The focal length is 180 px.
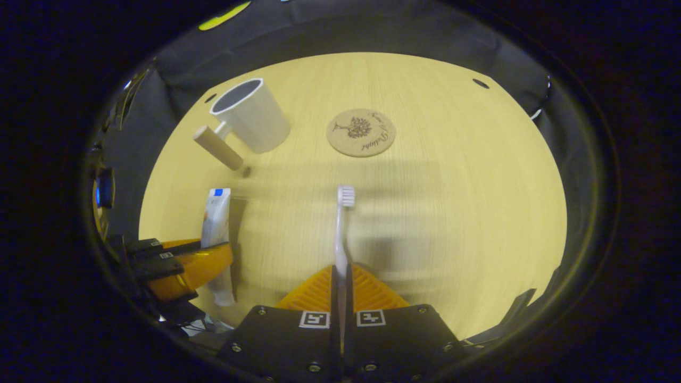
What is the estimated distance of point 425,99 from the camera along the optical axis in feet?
0.725

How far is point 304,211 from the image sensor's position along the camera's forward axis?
0.576ft

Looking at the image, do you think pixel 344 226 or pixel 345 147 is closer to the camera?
pixel 344 226

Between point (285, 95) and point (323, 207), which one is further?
point (285, 95)

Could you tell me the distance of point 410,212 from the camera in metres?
0.163

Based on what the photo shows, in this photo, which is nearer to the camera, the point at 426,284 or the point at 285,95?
the point at 426,284

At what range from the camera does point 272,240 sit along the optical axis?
0.552 ft

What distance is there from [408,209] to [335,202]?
7.6 cm

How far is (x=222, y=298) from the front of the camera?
0.395ft

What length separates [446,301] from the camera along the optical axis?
0.123 m

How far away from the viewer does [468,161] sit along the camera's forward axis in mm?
173

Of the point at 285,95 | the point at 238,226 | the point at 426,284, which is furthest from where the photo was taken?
the point at 285,95

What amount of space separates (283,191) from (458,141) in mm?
241

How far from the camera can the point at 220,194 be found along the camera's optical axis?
0.491 ft

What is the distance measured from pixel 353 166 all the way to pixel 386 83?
0.728 feet

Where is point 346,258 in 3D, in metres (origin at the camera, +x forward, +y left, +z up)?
(0.147, -0.004, -0.065)

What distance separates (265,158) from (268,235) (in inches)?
4.54

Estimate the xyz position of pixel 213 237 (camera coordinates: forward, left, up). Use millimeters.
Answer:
(131, 128, -47)

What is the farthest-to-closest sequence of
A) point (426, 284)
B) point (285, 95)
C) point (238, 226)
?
point (285, 95) → point (238, 226) → point (426, 284)

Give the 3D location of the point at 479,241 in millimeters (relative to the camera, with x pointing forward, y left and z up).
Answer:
(140, -155, -58)

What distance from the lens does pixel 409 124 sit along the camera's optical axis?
20.3 centimetres

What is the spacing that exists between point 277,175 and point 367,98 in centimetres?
19.7

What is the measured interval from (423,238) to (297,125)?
23.1 centimetres
